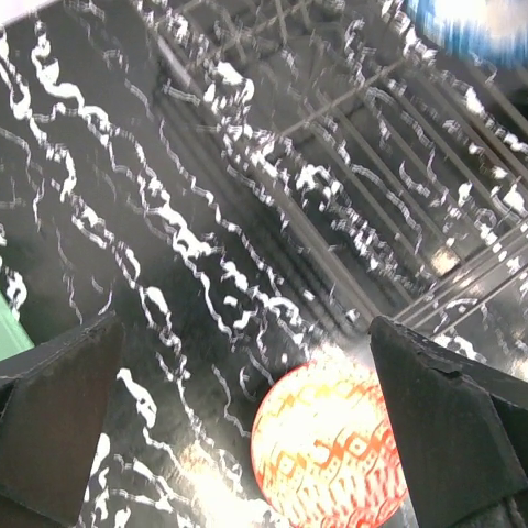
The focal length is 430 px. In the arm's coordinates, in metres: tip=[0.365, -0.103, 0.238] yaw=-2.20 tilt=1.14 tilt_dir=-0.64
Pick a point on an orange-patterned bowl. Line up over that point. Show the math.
Orange-patterned bowl: at (329, 490)
Where the gripper would land: (246, 362)
Gap right in the image: about 0.061 m
Gap up in the image: about -0.092 m
Image right, in the arm's axes = (cos(yaw), sin(yaw)) = (cos(-2.20), sin(-2.20)) = (-0.589, -0.808)
Image up, in the arm's axes = (-sin(yaw), cos(yaw)) = (0.808, -0.589)
Move = gap right * image right + gap up * image up = 0.061 * (-0.589, -0.808) + (-0.092) * (0.808, -0.589) = (-0.110, 0.005) m
New position = tip + move = (0.365, -0.103) + (-0.110, 0.005) = (0.255, -0.098) m
Length of the move = sqrt((-0.110)^2 + 0.005^2) = 0.110 m
Already lined up (within 0.02 m)? 0.110 >= 0.02, so no
